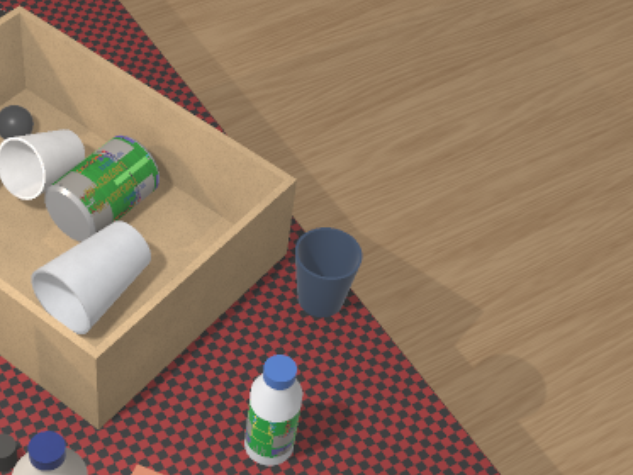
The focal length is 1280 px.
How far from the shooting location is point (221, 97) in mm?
2444

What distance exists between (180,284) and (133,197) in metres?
0.197

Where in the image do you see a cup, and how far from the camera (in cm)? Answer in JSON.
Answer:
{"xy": [324, 260], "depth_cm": 137.0}

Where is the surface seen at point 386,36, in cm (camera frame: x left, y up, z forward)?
(-14.2, 41.2, 261.4)

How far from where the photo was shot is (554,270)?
7.380ft

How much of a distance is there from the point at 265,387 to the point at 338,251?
23.9cm

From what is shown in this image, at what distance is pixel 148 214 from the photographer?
1.427 m

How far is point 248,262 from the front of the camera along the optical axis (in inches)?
52.58

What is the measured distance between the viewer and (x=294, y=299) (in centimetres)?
137.5

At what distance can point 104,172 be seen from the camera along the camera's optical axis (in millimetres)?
1362

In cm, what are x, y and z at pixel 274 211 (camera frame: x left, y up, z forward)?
(4.4, 2.7, 131.9)

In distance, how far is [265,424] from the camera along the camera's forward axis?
3.892 feet

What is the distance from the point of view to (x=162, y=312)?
1.221 meters

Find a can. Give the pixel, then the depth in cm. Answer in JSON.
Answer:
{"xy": [102, 187], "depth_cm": 135.4}
